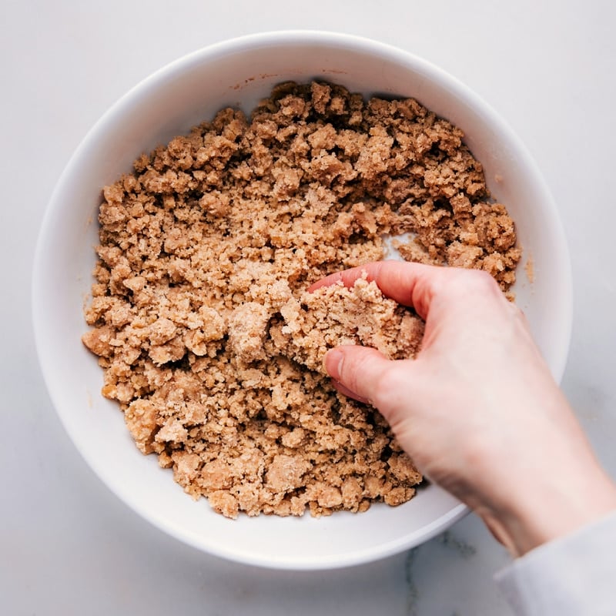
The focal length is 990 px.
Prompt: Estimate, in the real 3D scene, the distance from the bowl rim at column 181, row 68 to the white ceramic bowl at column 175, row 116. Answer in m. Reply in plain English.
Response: The real-world distance between the bowl rim at column 181, row 68 and the white ceramic bowl at column 175, row 116 is approximately 0.032 m.

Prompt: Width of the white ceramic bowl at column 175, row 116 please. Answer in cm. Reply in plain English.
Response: Measured across, the white ceramic bowl at column 175, row 116 comes to 25.0 cm.

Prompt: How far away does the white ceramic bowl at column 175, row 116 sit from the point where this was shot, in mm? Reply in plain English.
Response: From the lens, the white ceramic bowl at column 175, row 116 is about 481 mm away.

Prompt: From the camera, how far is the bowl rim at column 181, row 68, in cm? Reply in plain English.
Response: Relative to the camera, the bowl rim at column 181, row 68 sits at a depth of 45.4 cm.

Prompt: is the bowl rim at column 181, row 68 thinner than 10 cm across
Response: no

